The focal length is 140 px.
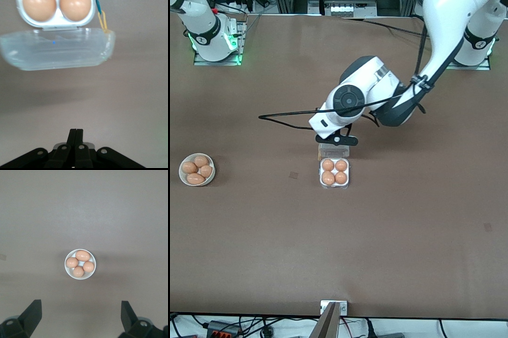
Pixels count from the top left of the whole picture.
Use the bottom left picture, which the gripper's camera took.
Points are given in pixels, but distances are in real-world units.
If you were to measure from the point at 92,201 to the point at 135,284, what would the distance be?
382 millimetres

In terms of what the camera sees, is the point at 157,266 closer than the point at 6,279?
Yes

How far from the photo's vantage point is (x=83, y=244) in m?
0.551

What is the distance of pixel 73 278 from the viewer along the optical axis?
57.5cm

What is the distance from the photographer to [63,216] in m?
0.541

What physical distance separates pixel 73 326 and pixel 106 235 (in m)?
0.428

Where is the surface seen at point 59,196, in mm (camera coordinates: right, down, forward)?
(-95, -225, 531)

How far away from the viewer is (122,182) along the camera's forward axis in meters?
0.506

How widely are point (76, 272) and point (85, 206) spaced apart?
25.7 cm

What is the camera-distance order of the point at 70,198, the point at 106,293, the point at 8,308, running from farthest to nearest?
the point at 8,308, the point at 106,293, the point at 70,198

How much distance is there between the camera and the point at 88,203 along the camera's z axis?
20.75 inches

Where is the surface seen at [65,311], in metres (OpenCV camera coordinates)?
(-0.082, 0.254, 0.599)

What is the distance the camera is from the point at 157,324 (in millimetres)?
575

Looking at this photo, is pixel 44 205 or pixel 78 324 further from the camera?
pixel 78 324

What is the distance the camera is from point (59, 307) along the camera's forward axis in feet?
1.965

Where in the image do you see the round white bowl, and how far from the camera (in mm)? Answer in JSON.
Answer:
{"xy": [80, 264], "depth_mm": 557}

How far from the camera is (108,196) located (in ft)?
1.698

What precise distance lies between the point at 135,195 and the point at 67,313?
0.568 metres
